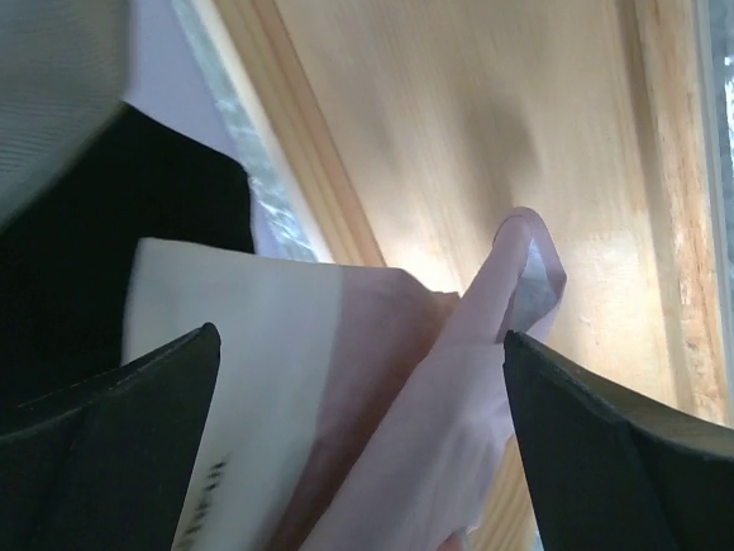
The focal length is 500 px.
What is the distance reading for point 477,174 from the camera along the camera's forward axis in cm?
29.9

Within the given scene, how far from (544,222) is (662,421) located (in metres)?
0.226

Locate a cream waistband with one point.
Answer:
[249,356]

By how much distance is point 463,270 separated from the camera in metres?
0.347

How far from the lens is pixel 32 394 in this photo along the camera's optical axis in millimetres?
147

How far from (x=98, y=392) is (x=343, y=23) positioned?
265mm

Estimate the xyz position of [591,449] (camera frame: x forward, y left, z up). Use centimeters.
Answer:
(8.7, -4.0, -3.1)

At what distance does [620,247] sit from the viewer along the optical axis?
0.897 ft

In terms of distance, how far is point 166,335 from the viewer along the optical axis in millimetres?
148

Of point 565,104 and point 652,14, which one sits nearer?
point 652,14

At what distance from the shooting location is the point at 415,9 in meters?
0.265

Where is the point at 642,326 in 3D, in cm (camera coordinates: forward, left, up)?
(29.2, -16.6, -3.1)

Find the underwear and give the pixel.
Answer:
(420, 407)

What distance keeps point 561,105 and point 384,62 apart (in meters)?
0.106

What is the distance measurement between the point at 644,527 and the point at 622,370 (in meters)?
0.281

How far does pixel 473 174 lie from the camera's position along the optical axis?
301 millimetres

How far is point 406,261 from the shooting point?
37.3cm

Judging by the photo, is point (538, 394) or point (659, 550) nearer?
point (659, 550)

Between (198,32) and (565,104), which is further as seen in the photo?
(198,32)
